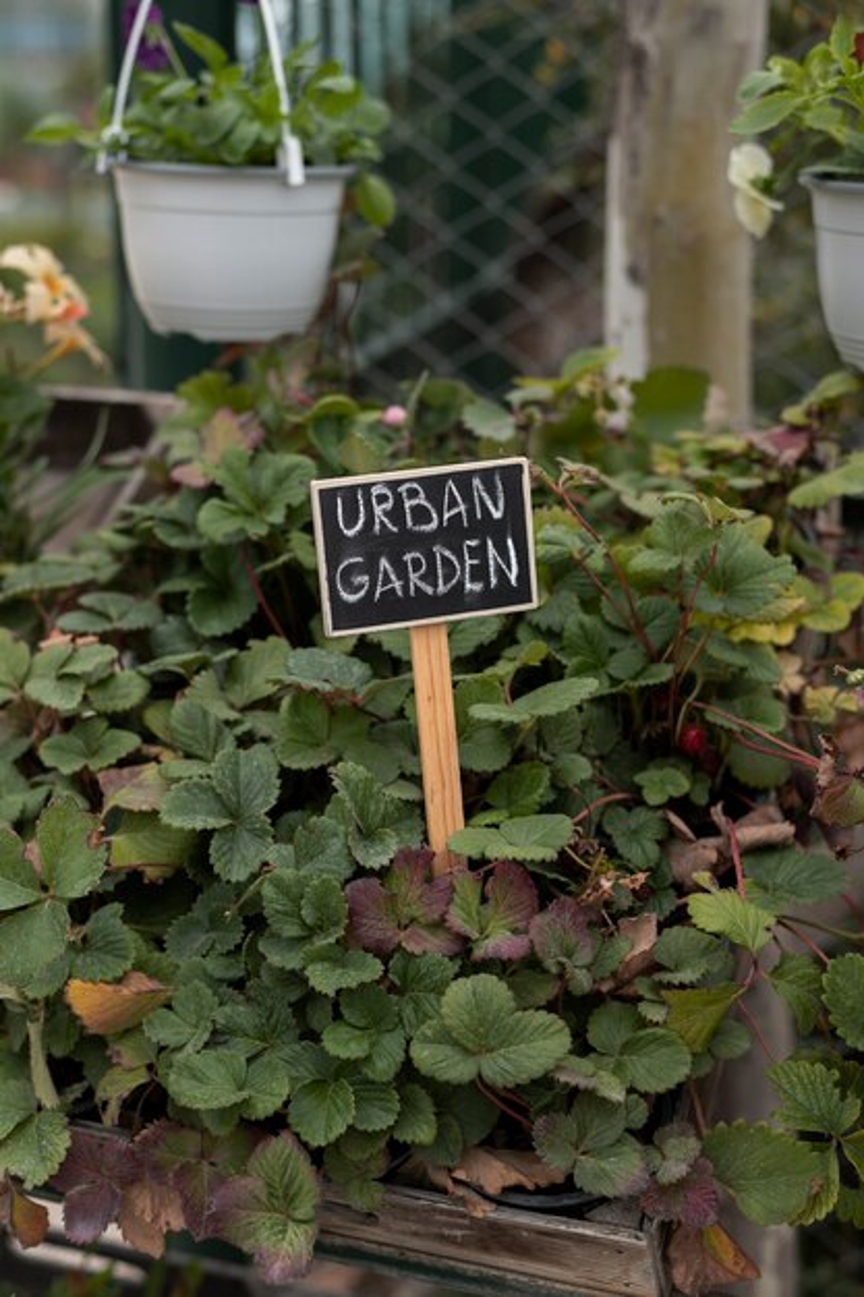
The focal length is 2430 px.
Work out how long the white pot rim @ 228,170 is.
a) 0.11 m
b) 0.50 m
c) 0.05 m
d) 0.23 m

d) 0.23 m

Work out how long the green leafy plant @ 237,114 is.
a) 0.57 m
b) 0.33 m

b) 0.33 m

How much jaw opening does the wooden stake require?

0.03 m.

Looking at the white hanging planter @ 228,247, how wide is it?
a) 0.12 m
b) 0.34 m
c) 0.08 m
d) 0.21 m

d) 0.21 m

